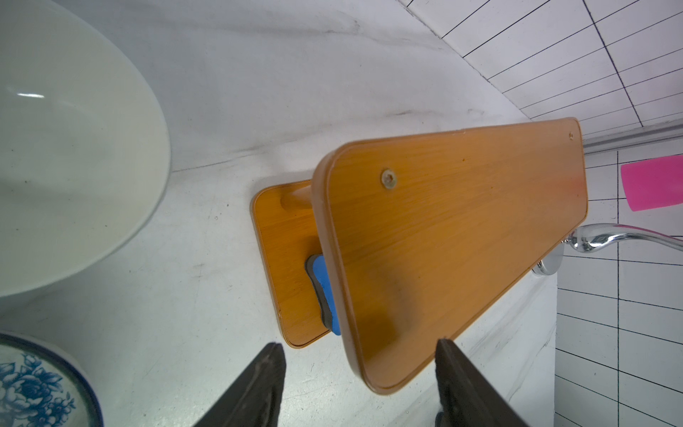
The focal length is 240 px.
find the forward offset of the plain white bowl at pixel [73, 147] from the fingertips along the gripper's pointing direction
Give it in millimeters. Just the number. 83
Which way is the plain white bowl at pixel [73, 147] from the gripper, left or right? left
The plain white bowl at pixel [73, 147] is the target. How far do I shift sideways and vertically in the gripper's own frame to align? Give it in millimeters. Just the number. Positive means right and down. -168, -57
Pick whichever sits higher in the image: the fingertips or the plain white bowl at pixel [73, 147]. the plain white bowl at pixel [73, 147]
